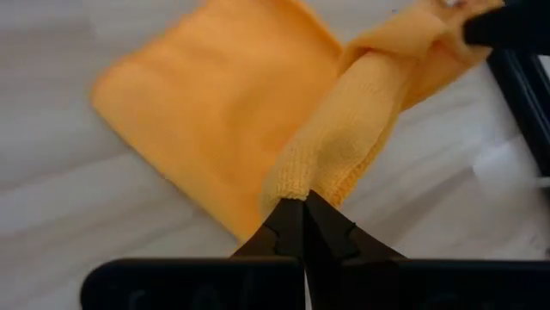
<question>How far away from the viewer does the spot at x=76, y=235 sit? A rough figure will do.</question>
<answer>Around 15 cm.</answer>
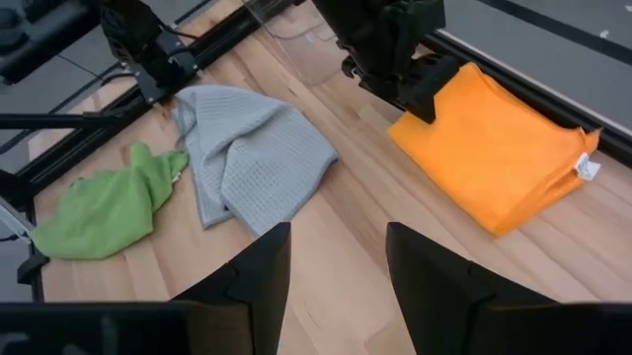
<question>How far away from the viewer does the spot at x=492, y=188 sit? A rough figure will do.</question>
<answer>Around 35 cm.</answer>
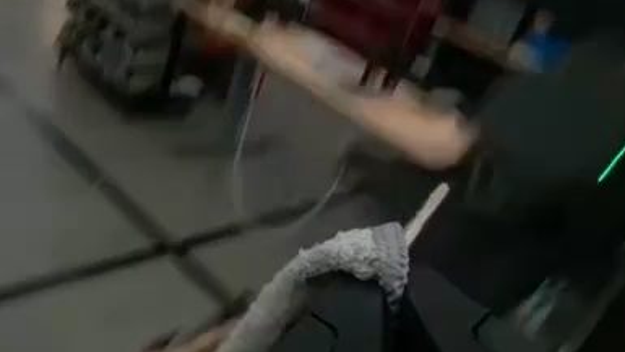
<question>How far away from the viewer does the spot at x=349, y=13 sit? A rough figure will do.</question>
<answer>Around 489 cm.</answer>
